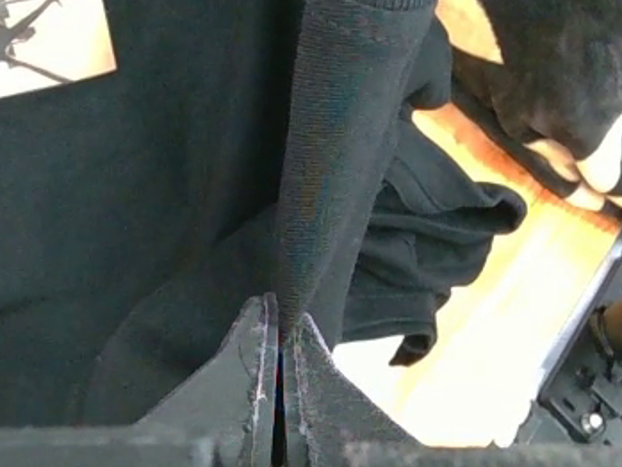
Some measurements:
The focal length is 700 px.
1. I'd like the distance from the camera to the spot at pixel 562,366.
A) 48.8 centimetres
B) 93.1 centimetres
A
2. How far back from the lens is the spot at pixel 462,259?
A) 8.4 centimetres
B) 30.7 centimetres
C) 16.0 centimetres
B
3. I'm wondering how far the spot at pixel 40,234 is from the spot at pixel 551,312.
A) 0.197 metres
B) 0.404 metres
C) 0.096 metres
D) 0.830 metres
B
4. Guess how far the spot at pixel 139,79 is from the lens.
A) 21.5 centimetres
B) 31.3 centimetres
A
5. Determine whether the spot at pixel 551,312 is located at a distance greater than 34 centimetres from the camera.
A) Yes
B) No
A
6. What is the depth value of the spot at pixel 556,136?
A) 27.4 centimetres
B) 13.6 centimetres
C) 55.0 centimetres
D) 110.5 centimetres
C
